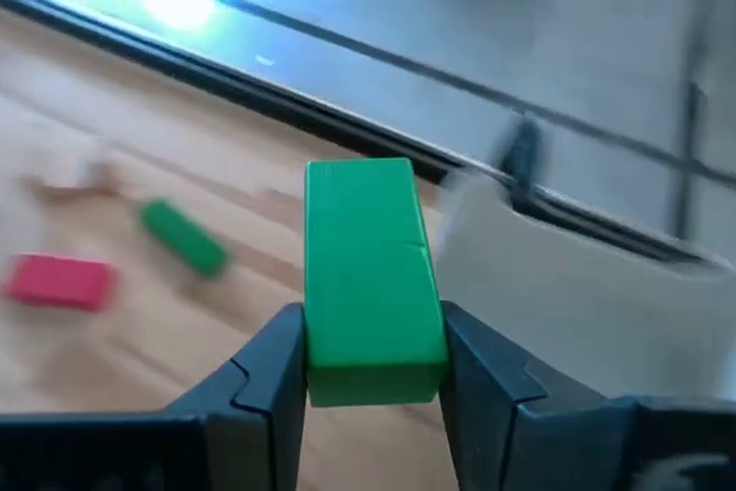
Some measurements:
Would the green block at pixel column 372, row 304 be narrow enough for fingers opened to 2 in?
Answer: yep
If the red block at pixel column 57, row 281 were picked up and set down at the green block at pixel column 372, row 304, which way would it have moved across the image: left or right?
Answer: right
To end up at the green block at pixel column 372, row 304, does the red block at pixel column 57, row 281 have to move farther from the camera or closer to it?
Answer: closer
